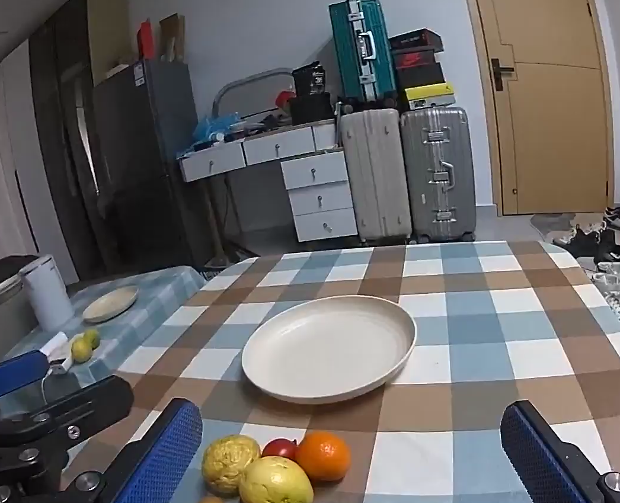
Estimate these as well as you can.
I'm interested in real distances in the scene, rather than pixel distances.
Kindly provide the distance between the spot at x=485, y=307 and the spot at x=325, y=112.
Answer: 1.70 meters
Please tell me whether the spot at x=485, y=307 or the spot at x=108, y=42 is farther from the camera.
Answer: the spot at x=108, y=42
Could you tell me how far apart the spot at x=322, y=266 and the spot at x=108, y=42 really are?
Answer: 2.69 meters
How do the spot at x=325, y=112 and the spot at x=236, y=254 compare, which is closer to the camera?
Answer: the spot at x=325, y=112
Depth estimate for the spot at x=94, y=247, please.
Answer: 2.57 meters
